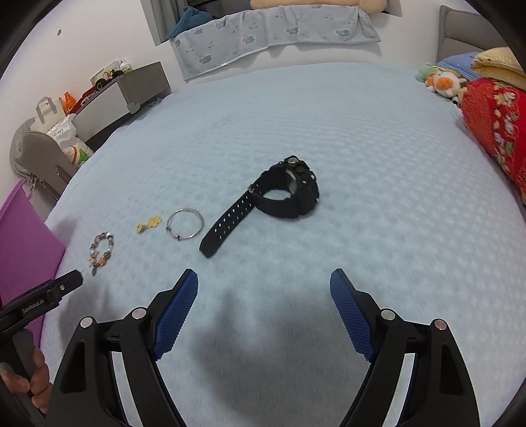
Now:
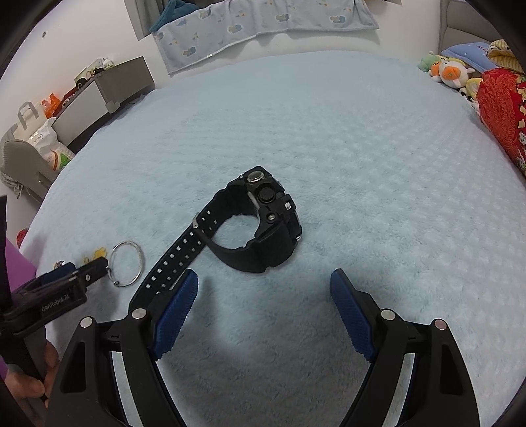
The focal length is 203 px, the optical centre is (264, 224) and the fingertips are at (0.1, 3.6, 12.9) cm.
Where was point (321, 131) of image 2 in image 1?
[328, 136]
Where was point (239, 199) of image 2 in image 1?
[276, 178]
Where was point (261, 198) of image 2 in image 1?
[297, 171]
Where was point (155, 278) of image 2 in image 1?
[216, 230]
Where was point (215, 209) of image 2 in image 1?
[261, 184]
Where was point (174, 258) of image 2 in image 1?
[230, 217]
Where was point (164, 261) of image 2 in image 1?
[223, 218]
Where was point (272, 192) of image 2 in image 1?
[303, 169]
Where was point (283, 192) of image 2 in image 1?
[309, 169]
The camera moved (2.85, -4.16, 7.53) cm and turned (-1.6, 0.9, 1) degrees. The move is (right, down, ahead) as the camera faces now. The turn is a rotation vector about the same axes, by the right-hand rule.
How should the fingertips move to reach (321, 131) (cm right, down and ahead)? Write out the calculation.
Same point in image 1: (328, 136)
Lens distortion: too large to triangulate
Depth by eye ≈ 21.1 cm
Right of the camera ≈ 6.7 cm
Down from the camera ≈ -10.8 cm
From the fingertips = (right, down, depth) − fingertips = (6.7, -10.8, 21.1) − (0.1, 3.6, 12.9) = (6.6, -14.4, 8.2) cm
Would closing now pinch that exact spot? no
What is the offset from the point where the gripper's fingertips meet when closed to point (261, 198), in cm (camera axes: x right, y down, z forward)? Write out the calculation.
Same point in image 1: (297, 171)
Lens distortion: too large to triangulate
Depth by eye ≈ 11.0 cm
Right of the camera = (x − centre x) × depth / focal length = (261 − 264) × 11.0 / 203 = -0.2 cm
Down from the camera = (y − centre y) × depth / focal length = (198 − 224) × 11.0 / 203 = -1.4 cm
From the fingertips = (right, down, depth) − fingertips = (-0.2, -1.4, 11.0) − (0.1, 3.6, 12.9) = (-0.3, -5.0, -1.9) cm
Would closing now pinch that exact spot? no
